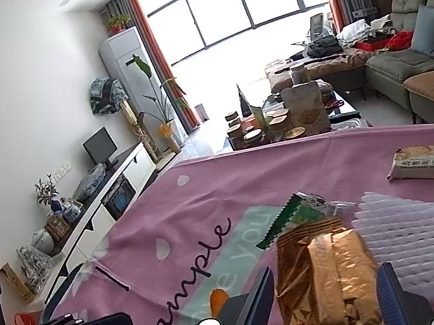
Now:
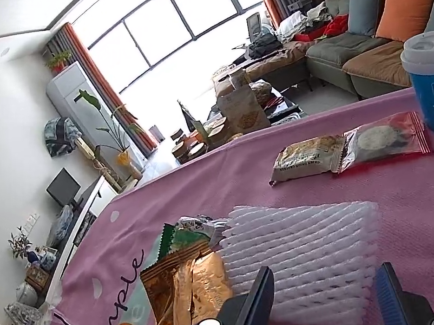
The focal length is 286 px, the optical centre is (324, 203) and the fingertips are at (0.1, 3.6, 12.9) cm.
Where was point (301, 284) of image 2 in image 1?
out of view
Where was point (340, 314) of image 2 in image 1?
out of view
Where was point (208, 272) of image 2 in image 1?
[352, 247]
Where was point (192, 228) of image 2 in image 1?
[312, 205]
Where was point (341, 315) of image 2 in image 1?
out of view
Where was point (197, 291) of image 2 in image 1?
[342, 264]
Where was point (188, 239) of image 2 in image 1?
[311, 214]
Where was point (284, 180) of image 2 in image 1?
[401, 177]
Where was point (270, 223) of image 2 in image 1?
[408, 212]
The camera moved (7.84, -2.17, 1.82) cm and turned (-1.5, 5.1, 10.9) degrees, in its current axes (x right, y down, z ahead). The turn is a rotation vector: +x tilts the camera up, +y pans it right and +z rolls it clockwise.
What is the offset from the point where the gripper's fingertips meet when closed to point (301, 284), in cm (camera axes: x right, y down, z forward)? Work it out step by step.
Same point in image 1: out of view, so can't triangulate
Depth ≈ 14.6 cm
Right of the camera ≈ -1.2 cm
Down from the camera ≈ 4.3 cm
From the fingertips = (right, down, depth) − fingertips = (-1.2, 4.3, 14.6) − (0.1, 3.6, 12.9) = (-1.3, 0.7, 1.7) cm
Between the fingers? maybe
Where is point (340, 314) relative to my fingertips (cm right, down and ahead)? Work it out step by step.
Same point in image 1: out of view, so can't triangulate
Depth ≈ 13.2 cm
Right of the camera ≈ 0.8 cm
Down from the camera ≈ 5.4 cm
From the fingertips = (right, down, depth) − fingertips = (0.8, 5.4, 13.2) − (0.1, 3.6, 12.9) = (0.7, 1.8, 0.3) cm
Between the fingers? maybe
